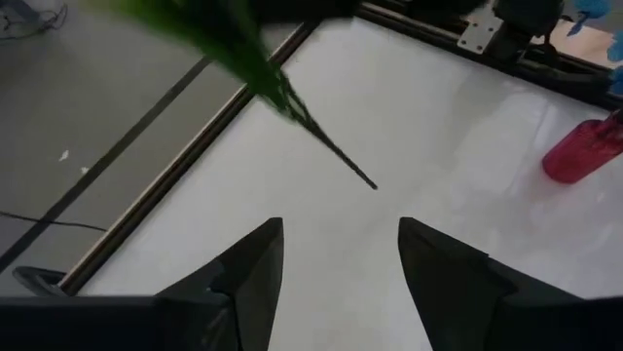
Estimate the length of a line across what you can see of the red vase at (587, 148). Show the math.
Physical span ≈ 6.0 cm
Endpoints: (575, 129), (600, 166)
Span in the image = √((600 - 575)² + (166 - 129)²) = 45 px
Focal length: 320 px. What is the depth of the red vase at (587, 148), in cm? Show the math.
Distance = focal length × physical span / span in the image = 320 × 6.0 / 45 = 42.7 cm
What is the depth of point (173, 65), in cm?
195.3
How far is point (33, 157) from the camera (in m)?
1.725
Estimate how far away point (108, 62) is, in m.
2.021
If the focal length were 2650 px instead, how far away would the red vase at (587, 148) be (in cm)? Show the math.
Distance = focal length × physical span / span in the image = 2650 × 6.0 / 45 = 353.3 cm
